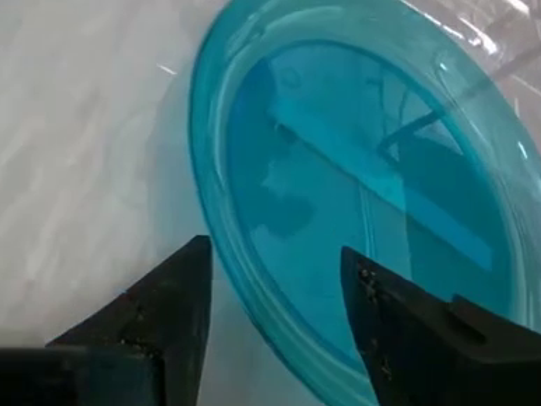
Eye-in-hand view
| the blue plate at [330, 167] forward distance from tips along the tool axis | 6.5 cm |
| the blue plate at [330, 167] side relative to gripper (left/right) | Right |
